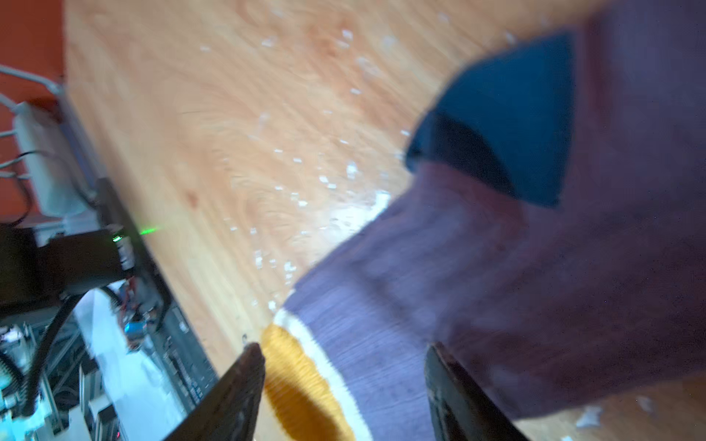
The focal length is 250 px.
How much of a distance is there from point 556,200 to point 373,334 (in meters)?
0.089

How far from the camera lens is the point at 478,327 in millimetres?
96

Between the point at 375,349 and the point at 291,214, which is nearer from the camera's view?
the point at 375,349

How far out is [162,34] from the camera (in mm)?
202

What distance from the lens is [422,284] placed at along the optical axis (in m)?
0.106

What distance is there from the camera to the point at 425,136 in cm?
9.8

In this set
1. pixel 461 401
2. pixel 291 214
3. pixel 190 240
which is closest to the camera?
pixel 461 401

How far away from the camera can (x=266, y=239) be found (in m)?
0.164

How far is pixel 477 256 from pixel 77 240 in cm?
38.4

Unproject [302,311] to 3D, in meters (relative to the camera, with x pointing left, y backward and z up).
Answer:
(0.025, -0.142, -0.053)

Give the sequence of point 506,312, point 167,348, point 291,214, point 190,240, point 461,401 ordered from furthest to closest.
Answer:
1. point 167,348
2. point 190,240
3. point 291,214
4. point 506,312
5. point 461,401

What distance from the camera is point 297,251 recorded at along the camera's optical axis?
0.150 metres

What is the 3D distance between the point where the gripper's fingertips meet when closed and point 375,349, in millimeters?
32

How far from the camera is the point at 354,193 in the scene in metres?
0.123

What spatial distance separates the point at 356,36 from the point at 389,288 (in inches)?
4.25

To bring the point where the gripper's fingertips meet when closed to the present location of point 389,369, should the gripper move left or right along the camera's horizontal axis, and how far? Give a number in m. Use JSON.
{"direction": "right", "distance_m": 0.022}

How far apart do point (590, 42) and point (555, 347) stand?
9.1 cm

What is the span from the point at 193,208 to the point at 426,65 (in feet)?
0.678

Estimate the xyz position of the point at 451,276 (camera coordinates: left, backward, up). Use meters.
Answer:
(-0.043, -0.099, -0.023)

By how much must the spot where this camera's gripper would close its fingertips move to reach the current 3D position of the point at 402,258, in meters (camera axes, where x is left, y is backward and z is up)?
(-0.026, -0.014, 0.032)

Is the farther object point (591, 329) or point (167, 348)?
point (167, 348)

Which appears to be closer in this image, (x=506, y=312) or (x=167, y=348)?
(x=506, y=312)

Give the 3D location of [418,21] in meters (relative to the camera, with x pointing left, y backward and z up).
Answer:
(-0.029, -0.097, 0.071)

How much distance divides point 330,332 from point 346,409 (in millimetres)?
43

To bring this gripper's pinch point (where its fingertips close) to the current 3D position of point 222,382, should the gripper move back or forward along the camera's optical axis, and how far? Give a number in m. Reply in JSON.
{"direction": "back", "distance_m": 0.022}

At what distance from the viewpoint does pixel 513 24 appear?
81 mm

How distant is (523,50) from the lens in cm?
8.0
